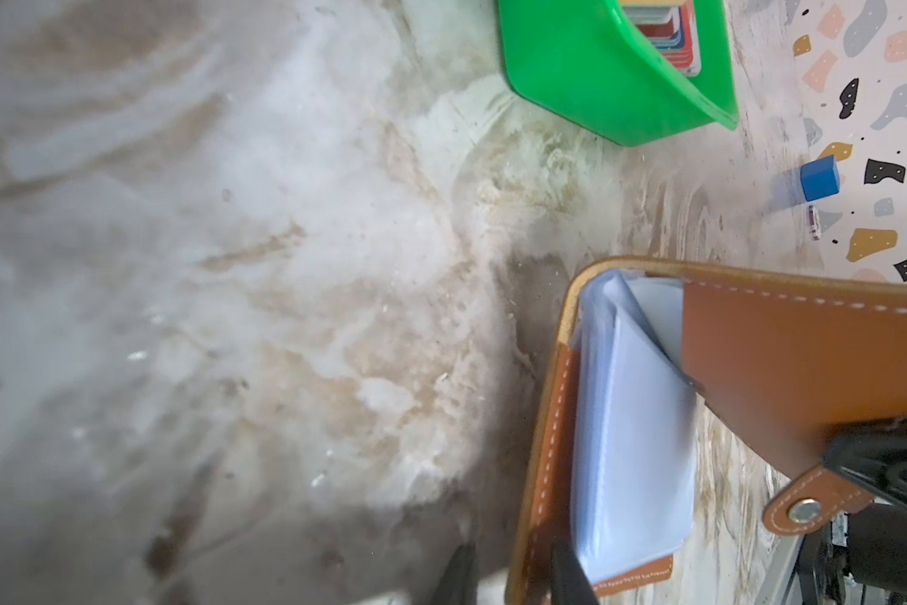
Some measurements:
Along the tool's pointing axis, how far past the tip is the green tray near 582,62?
The approach depth from the fingertips to the green tray near 582,62 is about 6.7 centimeters.
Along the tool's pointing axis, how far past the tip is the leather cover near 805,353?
The approach depth from the fingertips to the leather cover near 805,353 is about 1.9 centimeters.
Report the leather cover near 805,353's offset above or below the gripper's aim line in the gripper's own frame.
The TCP, moving up or down in the tool frame to center on the leather cover near 805,353, needs to go 4.2 centimeters up.
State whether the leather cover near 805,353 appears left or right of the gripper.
To reach the leather cover near 805,353, the hand has to go right.
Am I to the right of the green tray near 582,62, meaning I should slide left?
No
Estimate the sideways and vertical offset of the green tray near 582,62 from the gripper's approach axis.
In gripper coordinates, pointing the fingers straight at the green tray near 582,62 calls for a shift of 1.9 centimeters right and 9.9 centimeters up.
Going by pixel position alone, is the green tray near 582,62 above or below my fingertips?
In the frame, the green tray near 582,62 is above the fingertips.
